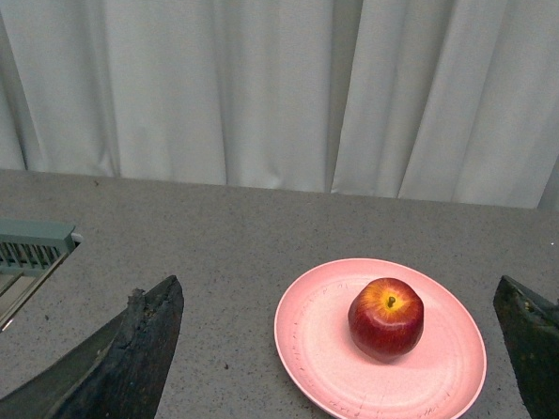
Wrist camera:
The side offset from the fingertips to the apple seen at (387,310) works out to seventy-seven millimetres right.
The side offset from the fingertips to the plate seen at (418,393) works out to one hundred ten millimetres right.
On the wrist cam picture, the plate seen at (418,393) is away from where the fingers aim, vertically, by two hundred seventy-three millimetres down.
Depth-wise, along the approach, the plate seen at (418,393) lies in front of the fingers by one hundred fifty-nine millimetres.
